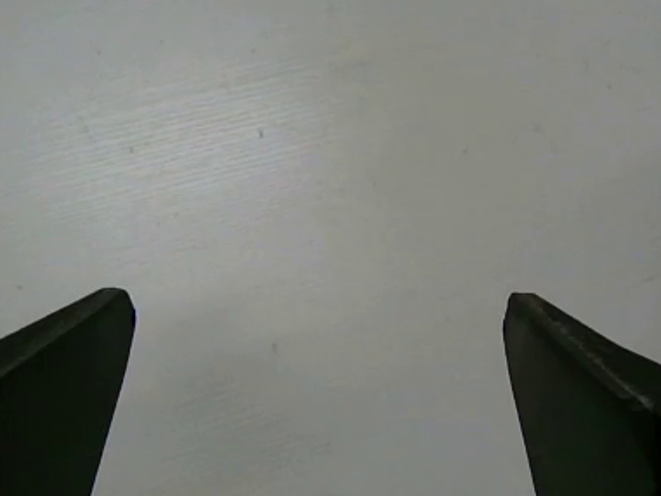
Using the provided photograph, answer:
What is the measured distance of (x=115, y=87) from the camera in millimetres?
472

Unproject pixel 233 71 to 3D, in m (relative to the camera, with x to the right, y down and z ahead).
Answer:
(-0.070, -0.127, 0.488)

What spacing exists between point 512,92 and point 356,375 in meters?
0.25

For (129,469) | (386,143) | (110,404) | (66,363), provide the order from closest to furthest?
(66,363) → (110,404) → (129,469) → (386,143)

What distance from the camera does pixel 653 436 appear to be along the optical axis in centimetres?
7.9

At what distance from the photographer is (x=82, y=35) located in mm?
471

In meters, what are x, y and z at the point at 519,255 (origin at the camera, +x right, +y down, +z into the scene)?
(0.143, 0.006, 0.515)

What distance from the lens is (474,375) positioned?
0.50m

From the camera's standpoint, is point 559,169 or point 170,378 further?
point 559,169

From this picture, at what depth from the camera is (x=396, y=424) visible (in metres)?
0.48

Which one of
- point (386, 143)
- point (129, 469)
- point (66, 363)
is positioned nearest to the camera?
point (66, 363)

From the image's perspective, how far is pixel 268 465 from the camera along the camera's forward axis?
0.46 meters

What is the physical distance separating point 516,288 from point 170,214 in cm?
25.8

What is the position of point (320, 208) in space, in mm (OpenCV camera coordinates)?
(-7, -28, 490)

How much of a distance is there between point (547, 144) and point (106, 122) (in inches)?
12.99

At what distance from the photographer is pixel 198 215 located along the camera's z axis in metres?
0.47

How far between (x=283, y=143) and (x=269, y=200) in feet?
0.14

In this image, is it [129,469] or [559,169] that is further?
[559,169]

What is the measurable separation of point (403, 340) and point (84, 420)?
378mm

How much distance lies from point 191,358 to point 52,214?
13.4 cm

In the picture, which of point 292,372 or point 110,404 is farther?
point 292,372

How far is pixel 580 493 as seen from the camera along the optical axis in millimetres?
104

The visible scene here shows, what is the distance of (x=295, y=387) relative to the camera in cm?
47.3
